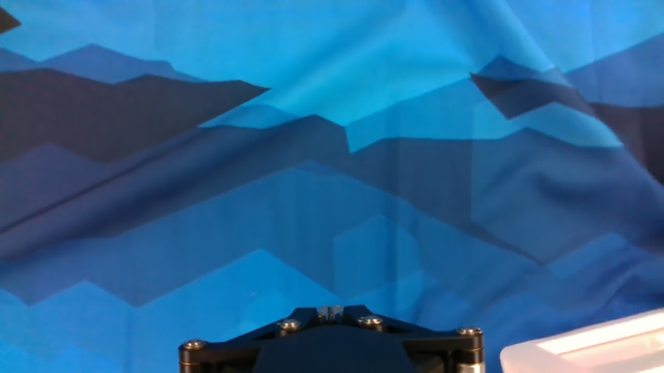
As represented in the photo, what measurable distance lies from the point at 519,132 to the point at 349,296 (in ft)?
0.68

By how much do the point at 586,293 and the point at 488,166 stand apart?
0.459 ft

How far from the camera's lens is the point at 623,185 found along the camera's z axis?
0.42 metres

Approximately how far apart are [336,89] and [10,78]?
270 millimetres

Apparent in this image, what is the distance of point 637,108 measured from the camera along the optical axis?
426mm

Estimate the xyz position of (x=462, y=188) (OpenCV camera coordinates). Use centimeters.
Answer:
(11.0, -0.5, 40.9)

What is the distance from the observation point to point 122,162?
0.39 metres

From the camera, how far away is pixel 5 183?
379 mm

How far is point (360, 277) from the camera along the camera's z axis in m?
0.40

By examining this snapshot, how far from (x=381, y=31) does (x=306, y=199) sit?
0.530 ft

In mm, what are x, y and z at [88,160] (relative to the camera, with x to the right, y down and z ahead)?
(-203, -27, 387)

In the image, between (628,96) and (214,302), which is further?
(628,96)

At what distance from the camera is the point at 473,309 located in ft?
1.32

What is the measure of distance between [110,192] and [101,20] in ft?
0.48

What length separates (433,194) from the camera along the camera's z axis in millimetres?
407

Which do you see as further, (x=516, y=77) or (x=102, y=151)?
(x=516, y=77)

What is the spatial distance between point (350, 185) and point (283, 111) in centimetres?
8.6

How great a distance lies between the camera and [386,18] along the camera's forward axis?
0.41 meters

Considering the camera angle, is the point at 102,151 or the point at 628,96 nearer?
the point at 102,151

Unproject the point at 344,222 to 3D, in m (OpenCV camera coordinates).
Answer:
(0.008, 0.025, 0.400)

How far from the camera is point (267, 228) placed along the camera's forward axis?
39.5 centimetres
